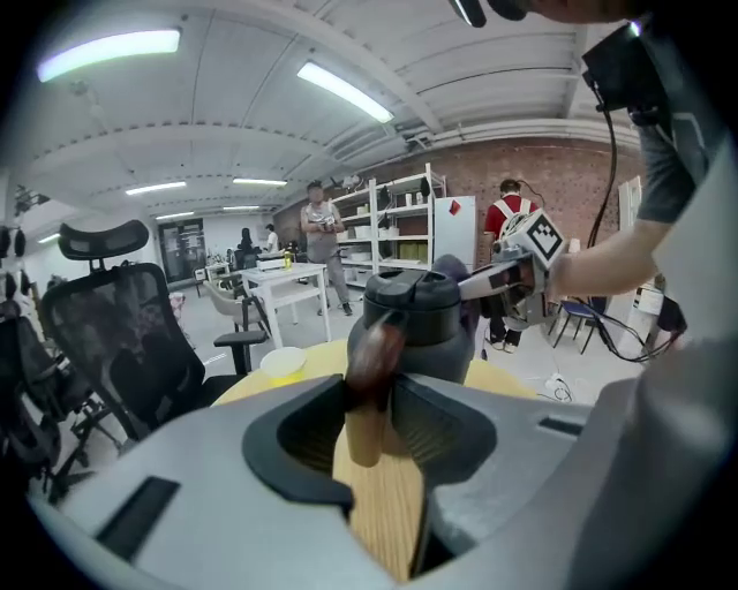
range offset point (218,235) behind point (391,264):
2.0 m
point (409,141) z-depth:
2.3 m
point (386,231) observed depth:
2.8 m
